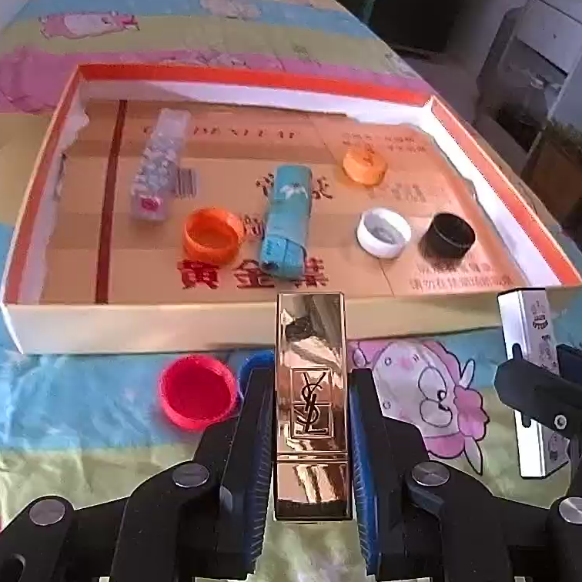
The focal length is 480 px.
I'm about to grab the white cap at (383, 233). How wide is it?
0.032 m
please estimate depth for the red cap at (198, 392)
0.181 m
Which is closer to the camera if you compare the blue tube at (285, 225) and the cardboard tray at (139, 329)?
the cardboard tray
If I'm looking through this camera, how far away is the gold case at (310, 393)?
0.107 m
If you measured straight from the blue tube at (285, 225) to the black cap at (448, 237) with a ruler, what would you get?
0.110 m
